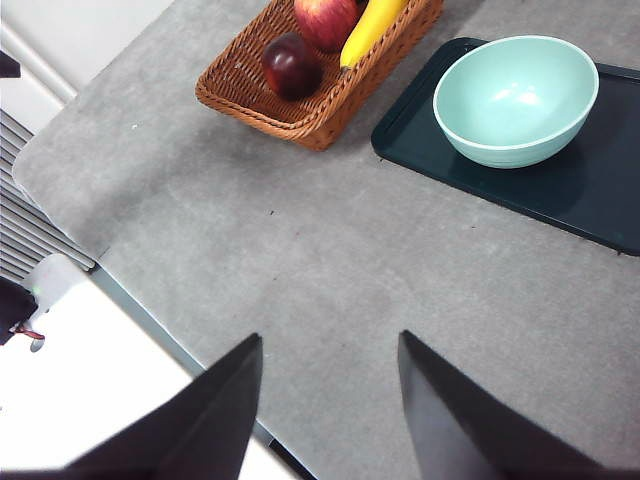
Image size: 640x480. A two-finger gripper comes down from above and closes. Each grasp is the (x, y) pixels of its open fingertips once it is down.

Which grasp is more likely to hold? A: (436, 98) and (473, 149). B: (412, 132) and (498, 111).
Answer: B

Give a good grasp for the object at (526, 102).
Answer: [[448, 179], [493, 142]]

